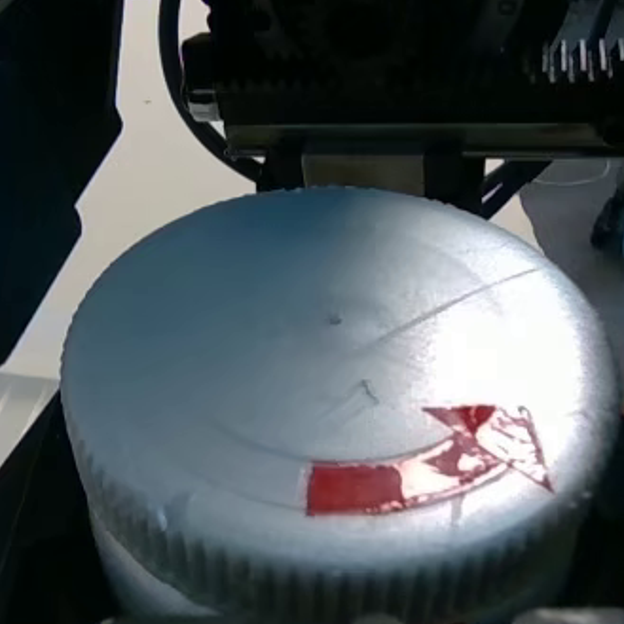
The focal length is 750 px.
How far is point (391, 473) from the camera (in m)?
0.069
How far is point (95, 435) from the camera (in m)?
0.073
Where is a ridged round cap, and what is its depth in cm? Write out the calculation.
Pixel: (340, 395)
Edge pixels: (69, 425), (616, 392)
Span in the image = sqrt((616 - 69)^2 + (425 - 392)^2) = 548 px
Actual span ≈ 5.6 cm
Distance from the camera = focal length * actual span / span in the image = 750 * 5.6 / 548 = 7.7 cm
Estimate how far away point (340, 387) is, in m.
0.076
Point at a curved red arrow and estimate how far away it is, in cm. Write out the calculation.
Pixel: (492, 440)
Edge pixels: (312, 473), (538, 442)
Span in the image = sqrt((538 - 312)^2 + (473 - 442)^2) = 228 px
Actual span ≈ 2.2 cm
Distance from the camera = focal length * actual span / span in the image = 750 * 2.2 / 228 = 7.2 cm
